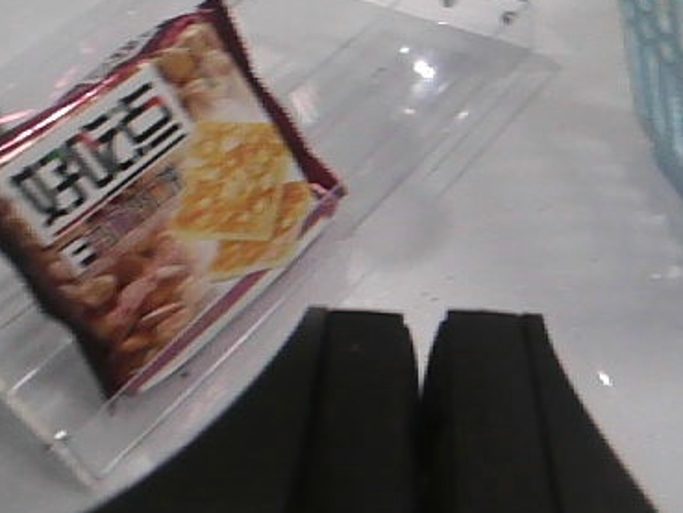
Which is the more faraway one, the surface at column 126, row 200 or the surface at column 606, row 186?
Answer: surface at column 606, row 186
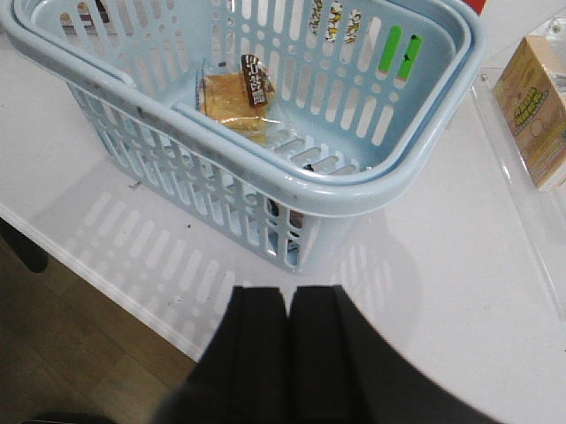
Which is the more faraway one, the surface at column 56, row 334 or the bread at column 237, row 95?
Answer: surface at column 56, row 334
